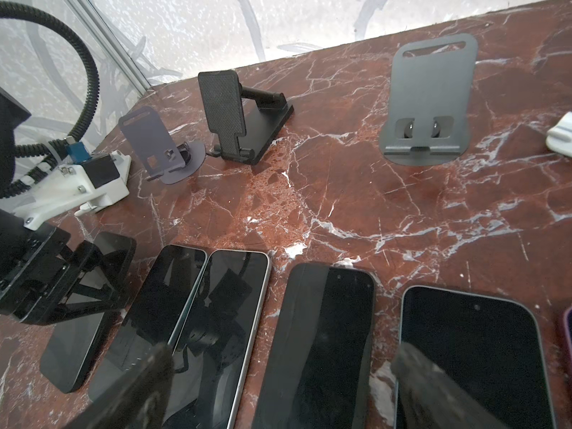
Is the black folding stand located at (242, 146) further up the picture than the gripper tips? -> Yes.
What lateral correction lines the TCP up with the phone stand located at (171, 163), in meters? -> 0.151 m left to line up with the phone stand located at (171, 163).
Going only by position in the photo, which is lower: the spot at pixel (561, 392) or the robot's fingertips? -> The spot at pixel (561, 392) is lower in the photo.
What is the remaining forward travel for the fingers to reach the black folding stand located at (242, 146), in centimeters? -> 28.3 cm more.
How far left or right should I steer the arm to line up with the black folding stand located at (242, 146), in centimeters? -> Roughly 4.8 cm left for the black folding stand located at (242, 146).
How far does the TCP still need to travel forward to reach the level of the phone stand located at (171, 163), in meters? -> The phone stand located at (171, 163): 0.280 m.
